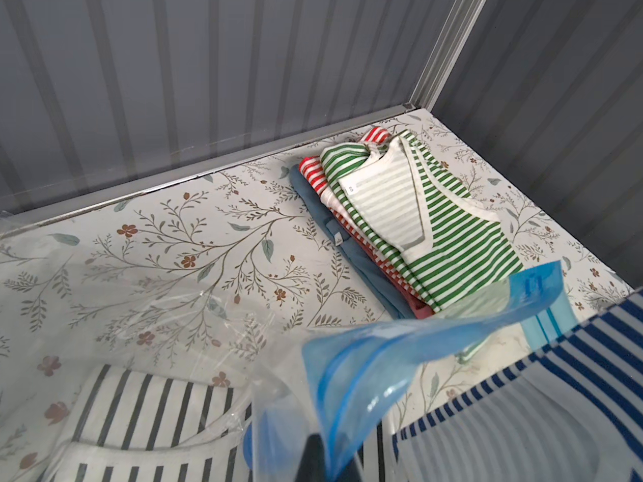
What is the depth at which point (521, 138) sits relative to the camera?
2.103 feet

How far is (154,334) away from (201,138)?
0.263 m

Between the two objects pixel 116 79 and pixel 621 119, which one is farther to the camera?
pixel 621 119

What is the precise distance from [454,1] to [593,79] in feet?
0.862

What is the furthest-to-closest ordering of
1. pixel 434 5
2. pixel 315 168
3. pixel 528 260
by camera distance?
1. pixel 434 5
2. pixel 528 260
3. pixel 315 168

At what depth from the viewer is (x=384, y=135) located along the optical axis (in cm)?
49.8

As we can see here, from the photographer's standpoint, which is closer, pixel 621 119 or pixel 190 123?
pixel 190 123

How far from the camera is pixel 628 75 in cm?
50.4

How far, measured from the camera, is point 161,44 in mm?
365

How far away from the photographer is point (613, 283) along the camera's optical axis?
1.760 feet

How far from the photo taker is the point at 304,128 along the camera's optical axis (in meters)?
0.596

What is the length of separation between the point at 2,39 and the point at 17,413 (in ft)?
0.917

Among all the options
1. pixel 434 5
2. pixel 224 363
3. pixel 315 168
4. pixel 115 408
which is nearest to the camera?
pixel 115 408

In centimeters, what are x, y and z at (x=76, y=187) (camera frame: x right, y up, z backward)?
(-28.8, 5.8, -40.9)

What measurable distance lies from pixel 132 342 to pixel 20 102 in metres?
0.231

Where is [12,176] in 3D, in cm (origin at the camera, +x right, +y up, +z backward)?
(-31.7, 6.2, -35.8)

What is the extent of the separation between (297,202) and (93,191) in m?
0.250

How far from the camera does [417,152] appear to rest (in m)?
0.466

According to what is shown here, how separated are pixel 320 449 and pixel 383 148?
0.420 metres

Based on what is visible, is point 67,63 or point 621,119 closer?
point 67,63

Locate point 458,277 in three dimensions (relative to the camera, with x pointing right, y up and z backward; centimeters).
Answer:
(15.5, -3.9, -38.3)

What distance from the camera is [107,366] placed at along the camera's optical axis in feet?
0.971

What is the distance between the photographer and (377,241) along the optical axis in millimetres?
383
